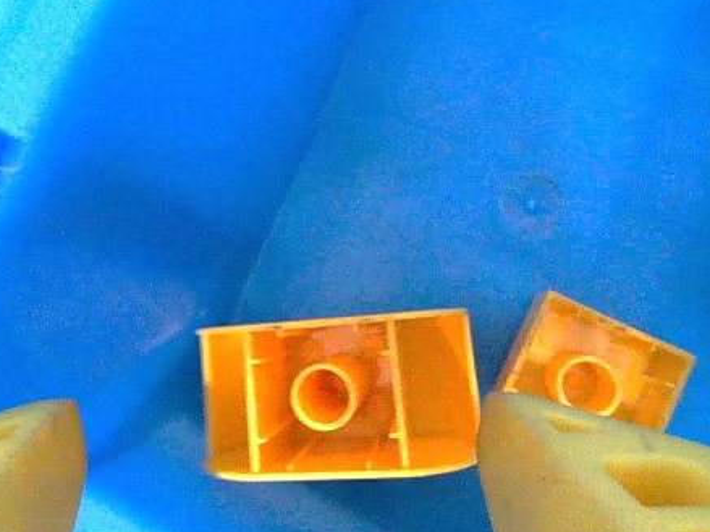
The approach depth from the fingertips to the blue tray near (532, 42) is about 11 centimetres.
